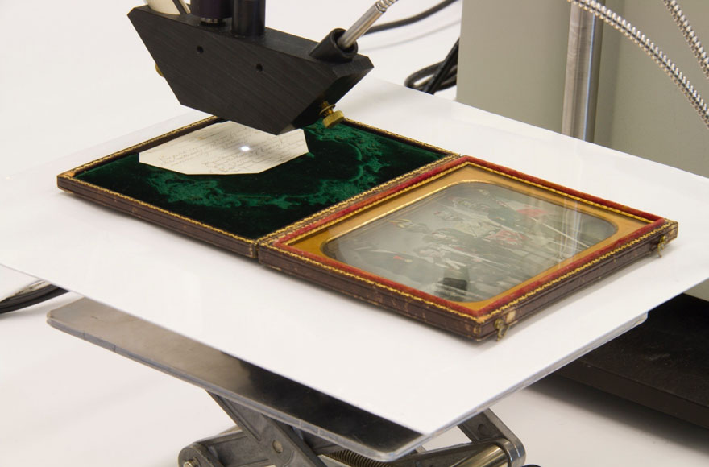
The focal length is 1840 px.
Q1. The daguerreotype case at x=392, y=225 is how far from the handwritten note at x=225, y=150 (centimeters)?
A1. About 12.0 cm apart.

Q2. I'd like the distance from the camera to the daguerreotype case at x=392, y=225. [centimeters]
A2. Roughly 84.1 cm.

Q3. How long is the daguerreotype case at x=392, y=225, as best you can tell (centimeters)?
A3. 27.8 cm or so.

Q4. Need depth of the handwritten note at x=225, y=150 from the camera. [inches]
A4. The depth is 36.3 in.

